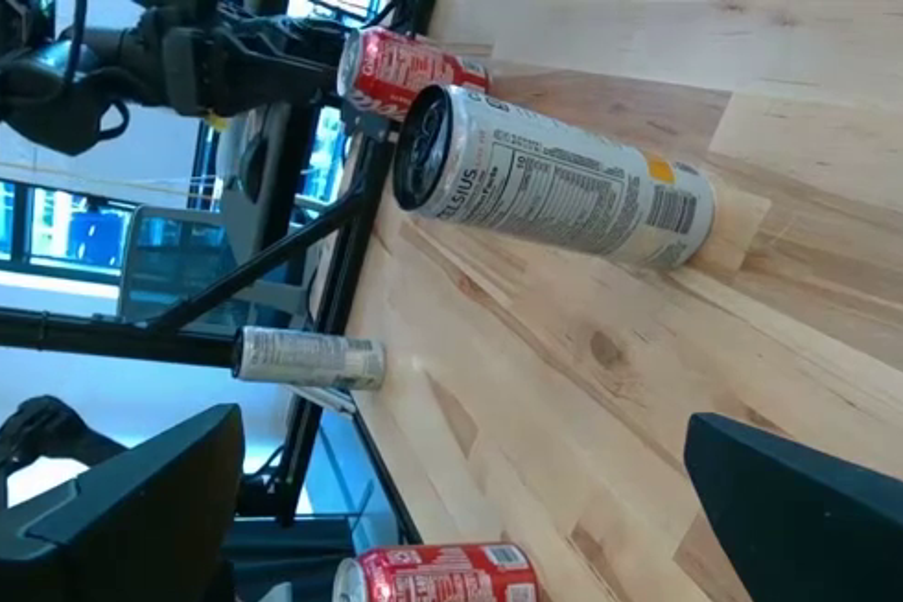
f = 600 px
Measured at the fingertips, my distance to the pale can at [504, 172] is 16.6 centimeters.
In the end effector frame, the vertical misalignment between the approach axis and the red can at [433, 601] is 21.4 centimeters down.
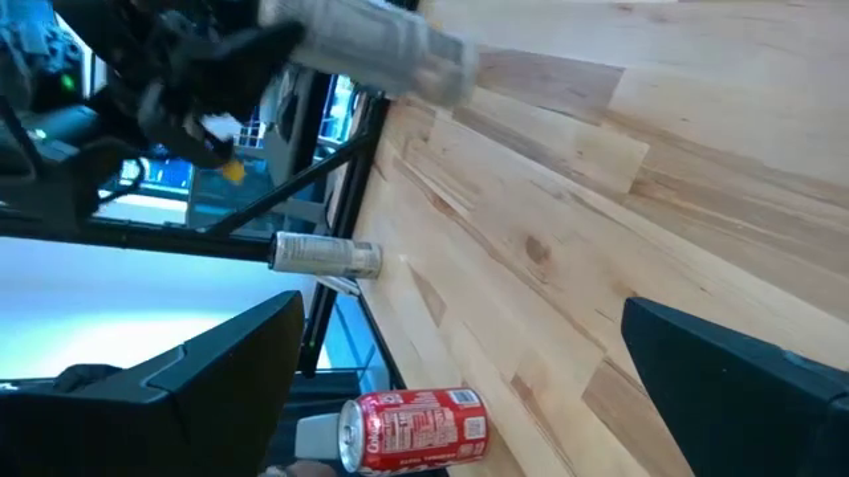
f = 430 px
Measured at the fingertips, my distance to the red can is 27.6 centimeters.
